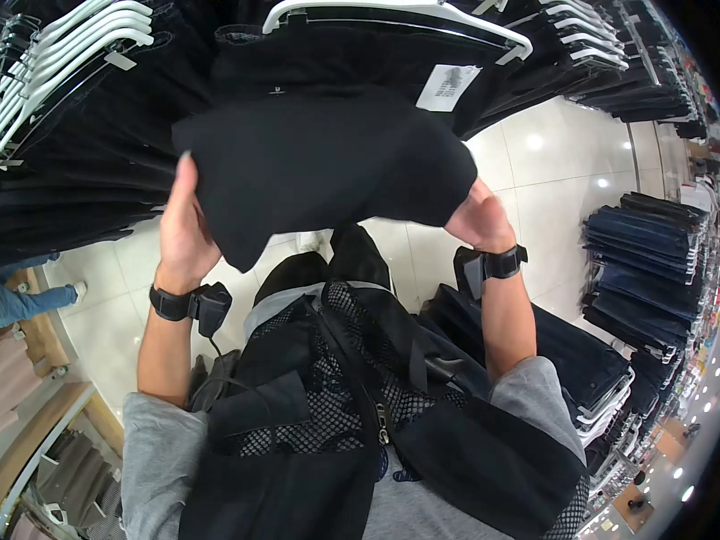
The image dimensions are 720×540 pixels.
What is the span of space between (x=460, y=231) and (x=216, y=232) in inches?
10.28

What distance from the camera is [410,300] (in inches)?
58.66

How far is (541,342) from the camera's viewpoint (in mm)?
872

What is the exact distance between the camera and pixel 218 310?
0.880 ft

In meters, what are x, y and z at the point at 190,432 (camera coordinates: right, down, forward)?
(-0.192, 0.191, 0.235)

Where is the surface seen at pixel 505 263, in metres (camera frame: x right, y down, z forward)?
(0.179, -0.009, 0.304)

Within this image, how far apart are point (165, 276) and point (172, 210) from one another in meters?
0.086

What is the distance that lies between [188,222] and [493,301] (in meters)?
0.371

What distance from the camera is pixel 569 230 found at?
1.542 m

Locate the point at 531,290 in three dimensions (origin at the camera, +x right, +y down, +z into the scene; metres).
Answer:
(1.101, 0.122, 1.512)

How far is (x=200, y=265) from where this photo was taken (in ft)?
0.840

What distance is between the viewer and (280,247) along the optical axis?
4.154 ft

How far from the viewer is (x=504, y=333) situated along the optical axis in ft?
1.123

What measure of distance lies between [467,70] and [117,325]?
1883 millimetres

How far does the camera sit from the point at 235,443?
0.216 metres

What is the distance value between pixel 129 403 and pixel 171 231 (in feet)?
0.787

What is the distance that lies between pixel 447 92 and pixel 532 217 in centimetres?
134.5

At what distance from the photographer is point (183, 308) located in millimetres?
262
